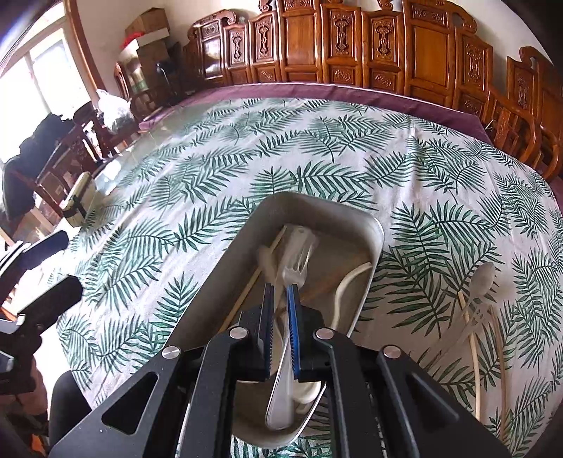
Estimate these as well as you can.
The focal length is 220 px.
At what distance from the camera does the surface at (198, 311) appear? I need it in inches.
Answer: 6.5 inches.
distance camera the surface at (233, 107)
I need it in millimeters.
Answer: 559 millimeters.
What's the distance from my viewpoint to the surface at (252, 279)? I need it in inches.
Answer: 8.6 inches.
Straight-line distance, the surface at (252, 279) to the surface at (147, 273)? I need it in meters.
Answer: 0.155 meters.
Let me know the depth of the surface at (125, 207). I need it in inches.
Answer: 14.2 inches.
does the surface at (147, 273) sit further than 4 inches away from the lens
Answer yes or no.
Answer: Yes.
